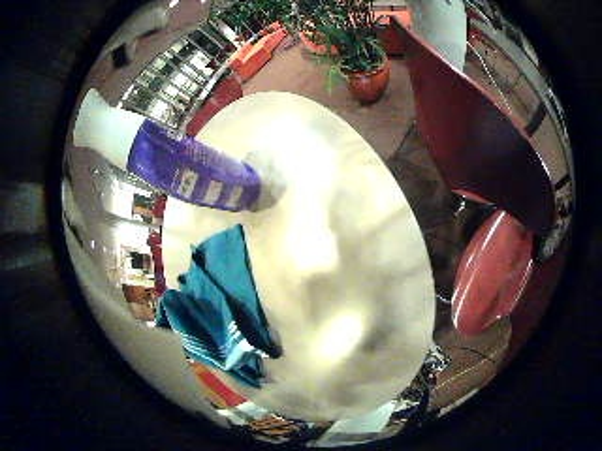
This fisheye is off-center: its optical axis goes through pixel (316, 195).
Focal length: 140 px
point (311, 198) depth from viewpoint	138 mm
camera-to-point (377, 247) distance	101 mm
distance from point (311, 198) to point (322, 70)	2013 mm
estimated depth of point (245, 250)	156 mm
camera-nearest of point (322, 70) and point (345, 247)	Point (345, 247)
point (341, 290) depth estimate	103 mm
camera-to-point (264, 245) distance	149 mm
